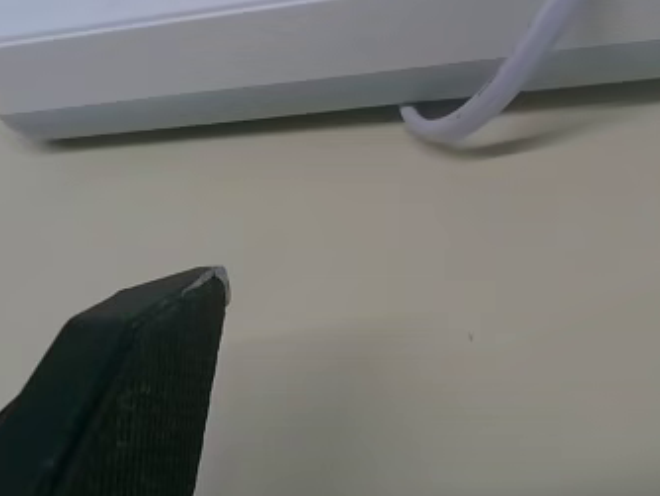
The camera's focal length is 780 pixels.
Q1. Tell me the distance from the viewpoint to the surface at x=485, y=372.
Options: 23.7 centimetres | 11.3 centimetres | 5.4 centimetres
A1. 11.3 centimetres

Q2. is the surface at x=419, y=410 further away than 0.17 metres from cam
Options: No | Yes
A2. No

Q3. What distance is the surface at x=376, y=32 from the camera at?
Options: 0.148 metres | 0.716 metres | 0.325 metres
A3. 0.148 metres

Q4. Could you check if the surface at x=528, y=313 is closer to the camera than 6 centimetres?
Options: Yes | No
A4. No

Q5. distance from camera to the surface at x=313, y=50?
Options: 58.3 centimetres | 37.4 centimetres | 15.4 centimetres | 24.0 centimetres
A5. 15.4 centimetres

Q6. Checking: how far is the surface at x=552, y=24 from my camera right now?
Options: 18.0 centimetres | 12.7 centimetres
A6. 12.7 centimetres

